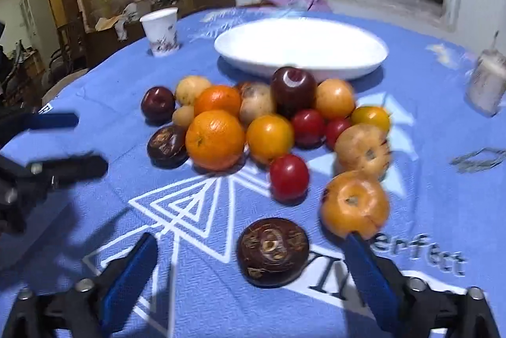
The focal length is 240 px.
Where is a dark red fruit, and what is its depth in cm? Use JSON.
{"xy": [289, 171], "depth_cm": 16.0}
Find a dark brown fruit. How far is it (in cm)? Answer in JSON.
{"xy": [273, 247], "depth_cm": 12.6}
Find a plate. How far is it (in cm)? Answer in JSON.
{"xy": [328, 48], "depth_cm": 35.9}
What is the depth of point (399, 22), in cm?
100.3
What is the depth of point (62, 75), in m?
1.511
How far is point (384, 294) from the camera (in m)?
0.066
